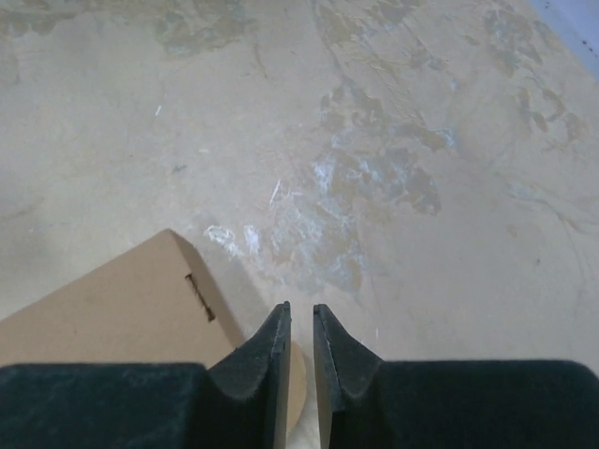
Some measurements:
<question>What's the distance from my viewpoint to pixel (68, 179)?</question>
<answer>0.303 m.</answer>
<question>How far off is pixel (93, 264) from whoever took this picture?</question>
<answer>0.286 m.</answer>
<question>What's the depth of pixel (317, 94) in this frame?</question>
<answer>0.325 m.</answer>
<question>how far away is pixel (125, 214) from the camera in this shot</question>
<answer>0.296 m.</answer>
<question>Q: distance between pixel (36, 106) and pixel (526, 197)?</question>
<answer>0.385 m.</answer>
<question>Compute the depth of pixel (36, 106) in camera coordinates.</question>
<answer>0.320 m.</answer>
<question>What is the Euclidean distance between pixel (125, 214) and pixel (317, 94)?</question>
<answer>0.173 m.</answer>
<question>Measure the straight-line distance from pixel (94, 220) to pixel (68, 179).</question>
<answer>0.040 m.</answer>
